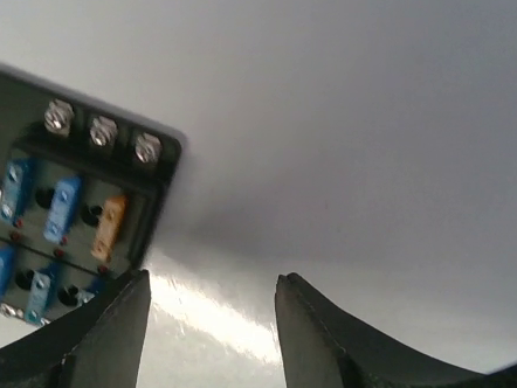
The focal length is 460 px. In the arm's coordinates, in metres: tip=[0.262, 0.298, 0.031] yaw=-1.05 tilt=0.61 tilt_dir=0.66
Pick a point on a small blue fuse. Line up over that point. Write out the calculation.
Small blue fuse: at (45, 278)
Going straight down, the gripper lands at: (210, 261)
Error right in the picture ~ -0.050 m
Error up in the picture ~ 0.001 m
Picture right, in the arm's axes = (cos(yaw), sin(yaw)) = (cos(-1.05), sin(-1.05)) = (0.498, -0.867)
Picture up, in the arm's axes = (-sin(yaw), cos(yaw)) = (0.867, 0.498)
Move = error right * picture right + error up * picture up = -0.050 * (0.498, -0.867) + 0.001 * (0.867, 0.498) = (-0.024, 0.044) m
Target = tip + move = (0.262, 0.298) + (-0.024, 0.044) = (0.238, 0.342) m
Distance to move = sqrt((-0.024)**2 + 0.044**2) = 0.050 m
Lined up before moving (within 0.02 m)? 0.050 >= 0.02, so no
